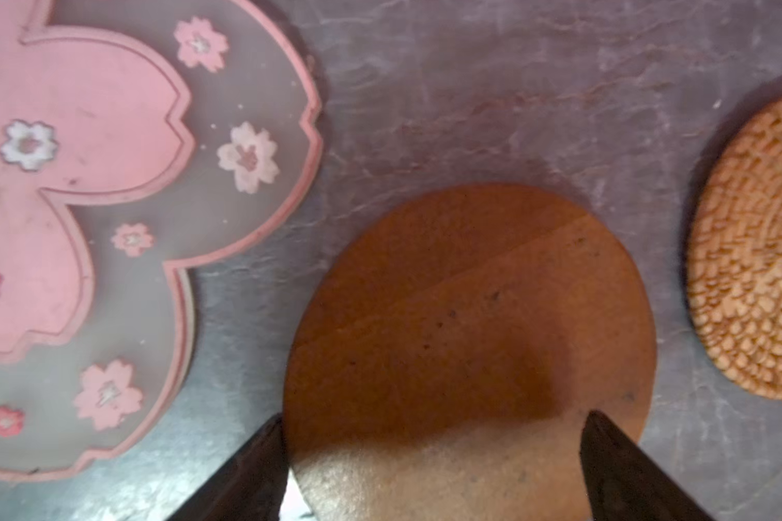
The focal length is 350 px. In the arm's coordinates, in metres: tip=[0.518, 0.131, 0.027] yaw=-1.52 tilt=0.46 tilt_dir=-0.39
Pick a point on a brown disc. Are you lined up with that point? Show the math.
Brown disc: pixel (475, 329)
Spot straight below the gripper: (434, 438)
Gap right in the image: about 0.010 m
Gap up in the image: about 0.029 m
Image right, in the arm's axes = (cos(yaw), sin(yaw)) = (cos(-1.52), sin(-1.52)) = (0.051, -0.999)
Image up, in the arm's axes = (-sin(yaw), cos(yaw)) = (0.999, 0.051)
Move = gap right * image right + gap up * image up = 0.010 * (0.051, -0.999) + 0.029 * (0.999, 0.051) = (0.029, -0.009) m
New position = tip + move = (0.518, 0.131) + (0.029, -0.009) = (0.547, 0.122) m
Length of the move = sqrt(0.029^2 + (-0.009)^2) = 0.030 m
Lined up (within 0.02 m)? 0.030 >= 0.02, so no
